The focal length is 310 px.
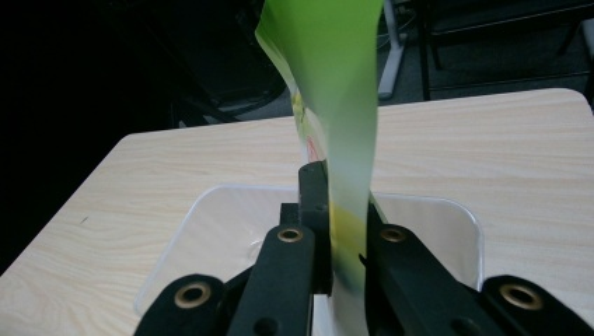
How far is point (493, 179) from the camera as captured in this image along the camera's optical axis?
11.32 inches

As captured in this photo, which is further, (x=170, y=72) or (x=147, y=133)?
(x=170, y=72)

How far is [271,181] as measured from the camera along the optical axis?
1.342ft

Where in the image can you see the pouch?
[335, 105]

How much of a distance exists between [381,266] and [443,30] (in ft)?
3.333

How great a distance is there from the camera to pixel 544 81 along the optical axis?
3.610 ft

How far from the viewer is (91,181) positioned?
62.2 centimetres

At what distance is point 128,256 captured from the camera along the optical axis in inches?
16.65

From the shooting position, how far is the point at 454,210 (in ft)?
0.633

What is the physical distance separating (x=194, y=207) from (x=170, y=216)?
7.31 inches

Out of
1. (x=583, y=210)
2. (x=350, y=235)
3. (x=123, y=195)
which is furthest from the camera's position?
(x=123, y=195)

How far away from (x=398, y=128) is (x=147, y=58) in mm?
1389

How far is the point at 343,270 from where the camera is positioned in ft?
0.244

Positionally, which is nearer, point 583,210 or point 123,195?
point 583,210

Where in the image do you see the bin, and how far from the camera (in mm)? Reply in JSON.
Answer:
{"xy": [210, 231], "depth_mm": 304}

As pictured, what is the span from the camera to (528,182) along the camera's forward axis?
273 mm

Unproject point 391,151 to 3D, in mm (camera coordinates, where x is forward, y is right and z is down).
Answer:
(359, 112, -19)

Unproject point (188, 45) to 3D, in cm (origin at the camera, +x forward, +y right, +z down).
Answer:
(153.3, -54.6, -61.8)

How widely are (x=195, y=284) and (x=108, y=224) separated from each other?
0.526 m
